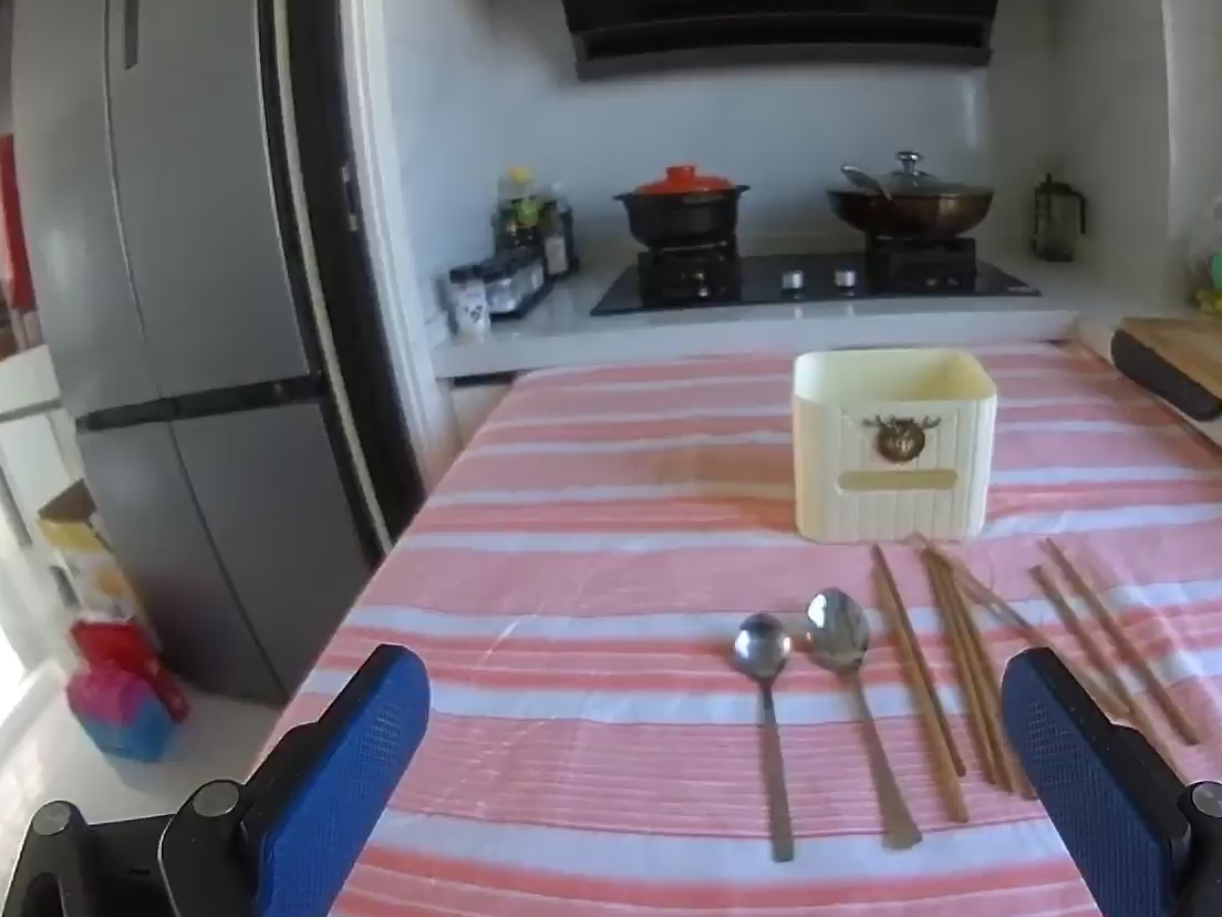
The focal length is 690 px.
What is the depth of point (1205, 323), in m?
0.80
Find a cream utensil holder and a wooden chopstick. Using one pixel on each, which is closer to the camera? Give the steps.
Cream utensil holder: pixel (892, 431), depth ≈ 50.0 cm
Wooden chopstick: pixel (941, 747), depth ≈ 34.7 cm
Comparison: 34.7 < 50.0
Answer: wooden chopstick
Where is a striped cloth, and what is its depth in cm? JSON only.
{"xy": [566, 881], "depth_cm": 29.0}
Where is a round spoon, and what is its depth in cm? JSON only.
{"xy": [763, 646], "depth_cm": 42.6}
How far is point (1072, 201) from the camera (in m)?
1.25
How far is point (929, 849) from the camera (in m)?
0.29
